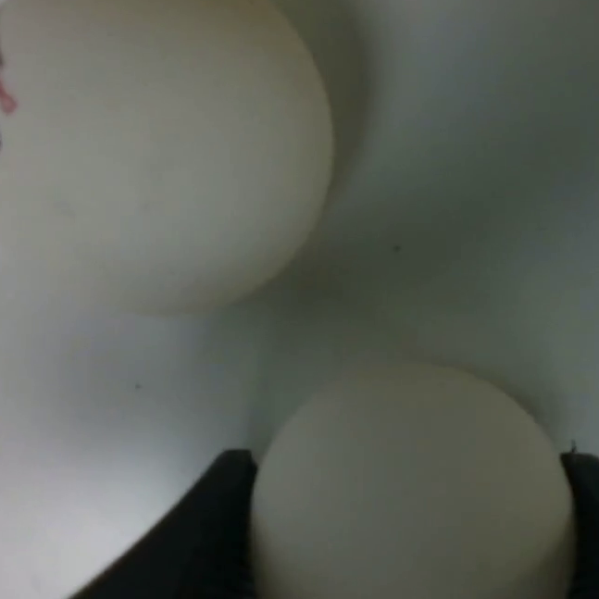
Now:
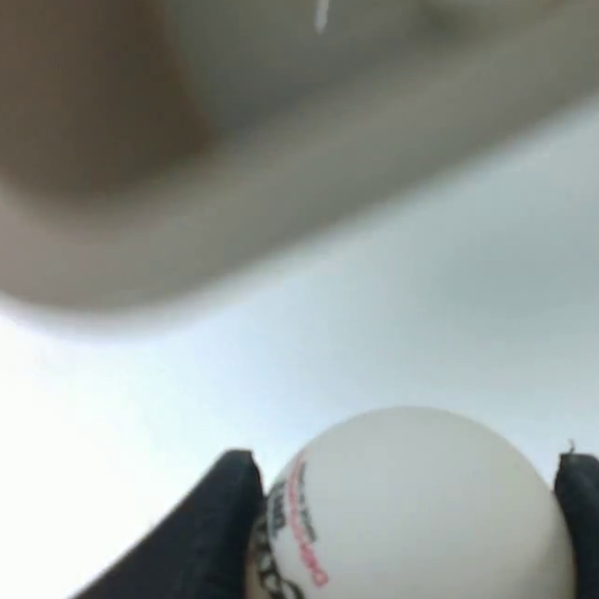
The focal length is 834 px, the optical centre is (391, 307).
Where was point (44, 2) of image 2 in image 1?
out of view
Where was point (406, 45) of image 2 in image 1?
out of view
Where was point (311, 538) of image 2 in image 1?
moved
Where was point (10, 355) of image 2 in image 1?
out of view
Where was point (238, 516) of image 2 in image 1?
on the gripper
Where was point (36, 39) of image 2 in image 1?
out of view
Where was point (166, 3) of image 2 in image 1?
out of view
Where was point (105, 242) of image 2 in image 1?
out of view
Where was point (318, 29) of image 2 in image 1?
out of view
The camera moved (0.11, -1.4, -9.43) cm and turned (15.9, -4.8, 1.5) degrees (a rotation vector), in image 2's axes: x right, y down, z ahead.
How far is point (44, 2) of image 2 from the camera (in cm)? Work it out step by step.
Same point in image 1: out of view, so can't triangulate
Depth by eye: about 16.7 cm
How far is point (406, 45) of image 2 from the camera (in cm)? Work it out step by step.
Same point in image 1: out of view, so can't triangulate
Depth by eye: about 21.1 cm
